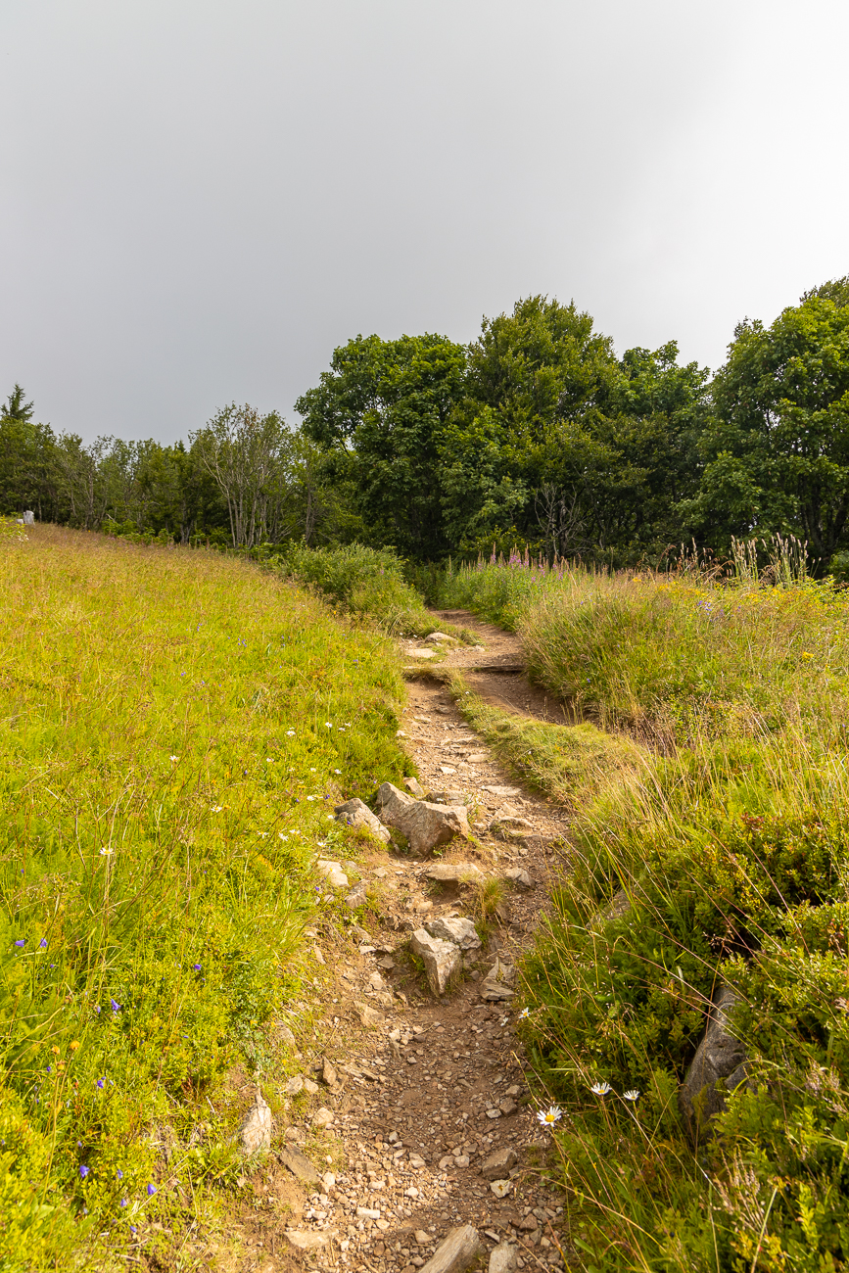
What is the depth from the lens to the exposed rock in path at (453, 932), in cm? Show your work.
Edge pixels: (426, 921), (480, 947)
Real span parallel to the image plane ≈ 38.3 cm
Span in pixels = sqrt((480 - 426)^2 + (947 - 921)^2) = 60 px
Focal length ≈ 550 px
Depth = focal length * real span / span in pixels = 550 * 38.3 / 60 = 351.1 cm
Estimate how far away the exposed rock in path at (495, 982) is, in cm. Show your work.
Edge pixels: (497, 958), (497, 1000)
Real span parallel to the image plane ≈ 25.3 cm
Span in pixels = 1000 - 958 = 42 px
Depth = focal length * real span / span in pixels = 550 * 25.3 / 42 = 331.3 cm
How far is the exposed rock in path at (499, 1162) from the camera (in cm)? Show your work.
Edge pixels: (482, 1164), (516, 1164)
Real span parallel to the image plane ≈ 14.2 cm
Span in pixels = 516 - 482 = 34 px
Depth = focal length * real span / span in pixels = 550 * 14.2 / 34 = 229.7 cm
